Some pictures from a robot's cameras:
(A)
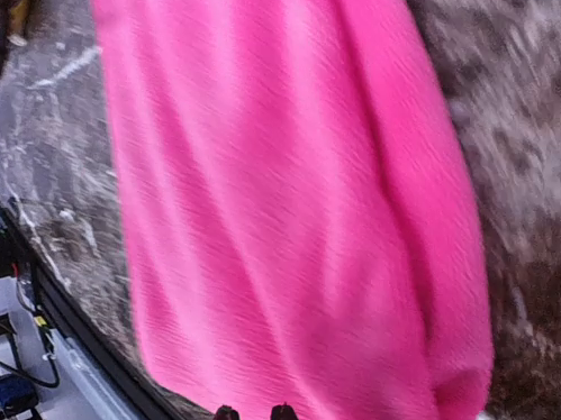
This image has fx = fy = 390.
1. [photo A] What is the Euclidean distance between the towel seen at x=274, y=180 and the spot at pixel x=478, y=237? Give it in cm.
~6.1 cm
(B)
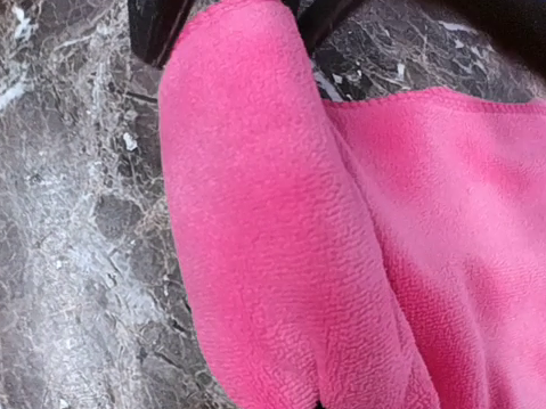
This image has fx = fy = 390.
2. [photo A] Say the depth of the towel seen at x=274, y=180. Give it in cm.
It's about 11.7 cm away.
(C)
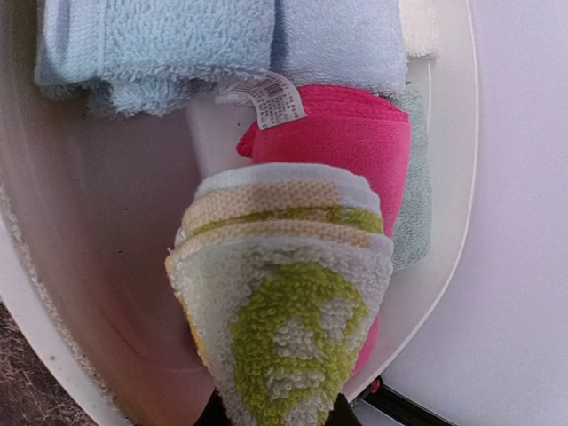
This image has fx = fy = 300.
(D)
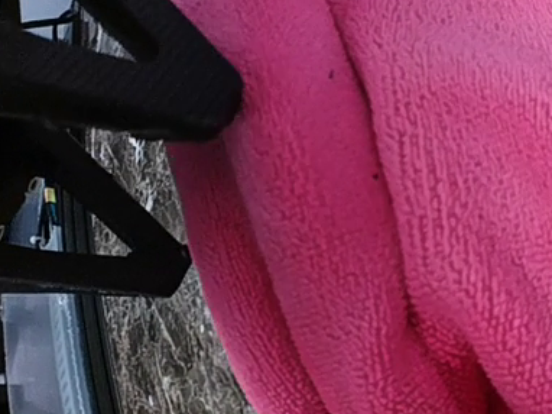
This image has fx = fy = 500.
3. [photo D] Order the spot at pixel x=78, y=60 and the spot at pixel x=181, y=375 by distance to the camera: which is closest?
The spot at pixel x=78, y=60 sits closer.
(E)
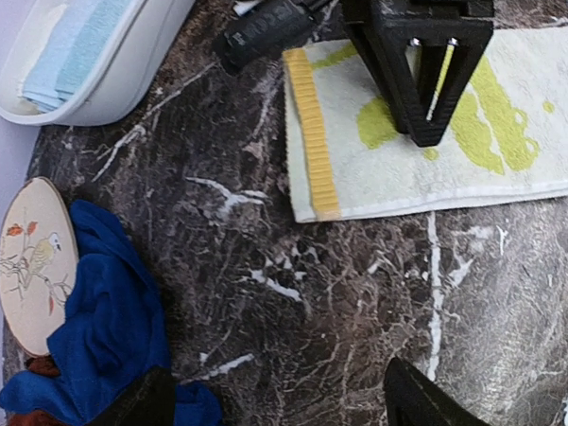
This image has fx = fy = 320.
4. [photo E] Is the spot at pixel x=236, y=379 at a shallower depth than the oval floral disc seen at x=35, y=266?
yes
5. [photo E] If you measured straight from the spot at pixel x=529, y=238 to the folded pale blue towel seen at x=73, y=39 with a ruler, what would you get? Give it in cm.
Looks like 43.2 cm.
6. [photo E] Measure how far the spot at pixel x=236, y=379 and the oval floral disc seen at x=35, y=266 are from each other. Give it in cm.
They're about 26.9 cm apart.
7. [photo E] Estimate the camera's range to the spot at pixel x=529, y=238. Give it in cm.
About 16.7 cm from the camera.
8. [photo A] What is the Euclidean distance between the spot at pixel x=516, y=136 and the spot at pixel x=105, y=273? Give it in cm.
It comes to 25.0 cm.
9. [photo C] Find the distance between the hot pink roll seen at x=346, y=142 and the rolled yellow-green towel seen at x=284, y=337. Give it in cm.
They're about 8.6 cm apart.
